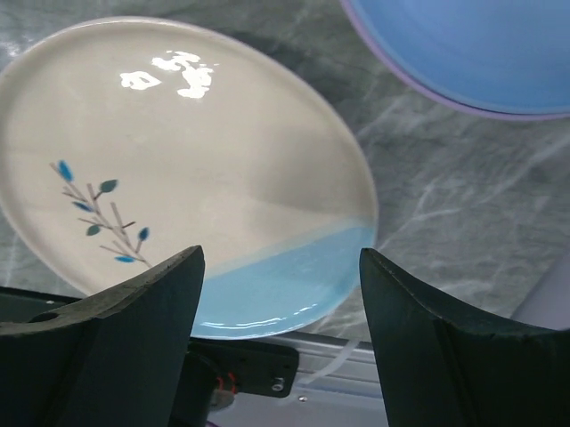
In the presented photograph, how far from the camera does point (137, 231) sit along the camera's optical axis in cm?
20.5

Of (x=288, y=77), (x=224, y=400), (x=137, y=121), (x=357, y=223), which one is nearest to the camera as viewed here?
(x=288, y=77)

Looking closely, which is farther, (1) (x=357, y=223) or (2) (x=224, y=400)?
(2) (x=224, y=400)

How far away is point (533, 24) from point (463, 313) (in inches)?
5.68

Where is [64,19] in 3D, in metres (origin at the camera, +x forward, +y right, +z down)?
(0.171, -0.112, -0.095)

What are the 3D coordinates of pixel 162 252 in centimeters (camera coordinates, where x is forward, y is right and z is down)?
(21.4, -7.9, 2.5)

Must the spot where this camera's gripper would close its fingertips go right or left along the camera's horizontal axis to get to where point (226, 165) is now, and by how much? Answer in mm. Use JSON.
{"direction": "left", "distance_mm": 27}

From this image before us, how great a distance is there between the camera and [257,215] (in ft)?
0.624

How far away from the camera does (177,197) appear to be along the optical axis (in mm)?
187

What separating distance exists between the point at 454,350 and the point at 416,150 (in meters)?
0.158

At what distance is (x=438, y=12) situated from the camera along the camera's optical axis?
0.151m

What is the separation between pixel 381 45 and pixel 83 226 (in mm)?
190

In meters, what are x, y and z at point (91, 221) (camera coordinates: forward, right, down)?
(0.203, -0.117, 0.006)

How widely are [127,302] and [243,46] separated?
0.324 feet

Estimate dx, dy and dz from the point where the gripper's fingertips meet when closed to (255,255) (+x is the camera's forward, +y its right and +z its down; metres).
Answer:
(0.060, -0.016, 0.008)

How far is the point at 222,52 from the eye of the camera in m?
0.137

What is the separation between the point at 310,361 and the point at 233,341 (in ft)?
0.242

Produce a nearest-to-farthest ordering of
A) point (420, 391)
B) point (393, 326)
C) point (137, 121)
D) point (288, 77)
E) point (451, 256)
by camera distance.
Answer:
point (420, 391) → point (393, 326) → point (288, 77) → point (137, 121) → point (451, 256)

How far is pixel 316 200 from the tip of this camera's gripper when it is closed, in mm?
43

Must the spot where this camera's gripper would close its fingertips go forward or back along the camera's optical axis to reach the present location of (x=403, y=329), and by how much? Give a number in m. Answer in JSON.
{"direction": "back", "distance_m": 0.061}

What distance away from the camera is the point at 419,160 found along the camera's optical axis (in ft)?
0.669

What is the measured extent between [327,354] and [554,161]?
226mm

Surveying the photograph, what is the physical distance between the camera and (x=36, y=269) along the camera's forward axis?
272 millimetres

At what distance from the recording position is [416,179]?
0.691 ft

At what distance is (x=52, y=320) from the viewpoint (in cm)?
7.2

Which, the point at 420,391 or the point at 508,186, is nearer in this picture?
the point at 420,391
